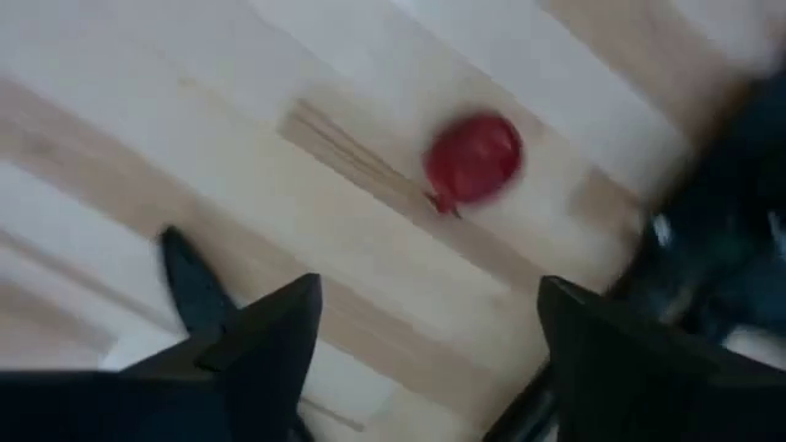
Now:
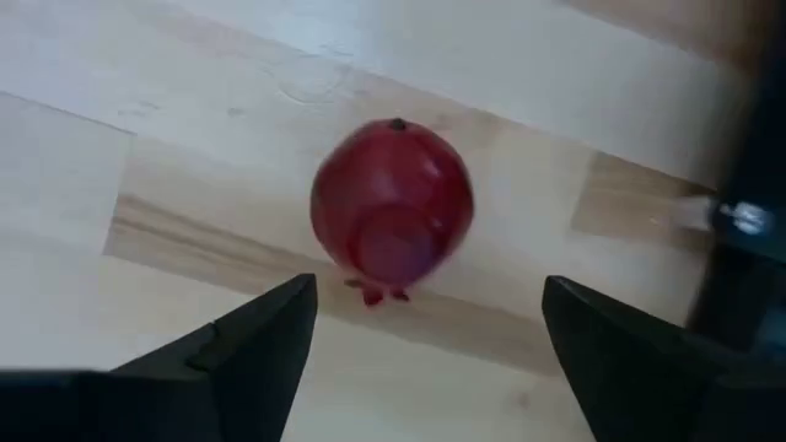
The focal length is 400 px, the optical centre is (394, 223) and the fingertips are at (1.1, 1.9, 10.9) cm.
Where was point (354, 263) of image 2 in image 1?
[447, 183]
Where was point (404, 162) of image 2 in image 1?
[495, 137]
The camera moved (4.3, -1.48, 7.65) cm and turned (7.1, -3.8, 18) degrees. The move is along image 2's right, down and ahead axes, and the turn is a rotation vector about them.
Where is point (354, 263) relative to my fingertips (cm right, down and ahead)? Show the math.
Match in image 1: (447, 183)
Lens distortion: small
Corrected for the turn = (447, 183) rotated by (-7.1, 3.8, -18) degrees = (466, 213)
Parallax in x = 466 - 354 = 112 px
Pixels from centre = 466 - 394 = 72 px
Depth = (focal length * move right - pixels from centre * move ahead) / parallax = (400 * 4.3 - 72 * 7.65) / 112 = (1720 - 550.8) / 112 = 1169.2 / 112 = 10.4 cm
Right of the camera = (x - centre x) * depth / focal length = (354 - 394) * 10.4 / 400 = -1.0 cm
Down from the camera = (y - centre y) * depth / focal length = (263 - 223) * 10.4 / 400 = 1.0 cm
From the fingertips = (right, down, depth) - fingertips = (-1.0, 1.0, 10.4) - (1.1, 1.9, 10.9) = (-2.1, -0.9, -0.5) cm
Between the fingers? maybe
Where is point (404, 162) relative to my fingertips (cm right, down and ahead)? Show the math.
Match in image 1: (495, 137)
Lens distortion: small
Corrected for the turn = (495, 137) rotated by (-7.1, 3.8, -18) degrees = (497, 155)
Parallax in x = 497 - 404 = 93 px
Pixels from centre = 497 - 394 = 103 px
Depth = (focal length * move right - pixels from centre * move ahead) / parallax = (400 * 4.3 - 103 * 7.65) / 93 = (1720 - 787.95) / 93 = 932.05 / 93 = 10.0 cm
Right of the camera = (x - centre x) * depth / focal length = (404 - 394) * 10.0 / 400 = 0.2 cm
Down from the camera = (y - centre y) * depth / focal length = (162 - 223) * 10.0 / 400 = -1.5 cm
From the fingertips = (right, down, depth) - fingertips = (0.2, -1.5, 10.0) - (1.1, 1.9, 10.9) = (-0.9, -3.4, -0.9) cm
Between the fingers? no
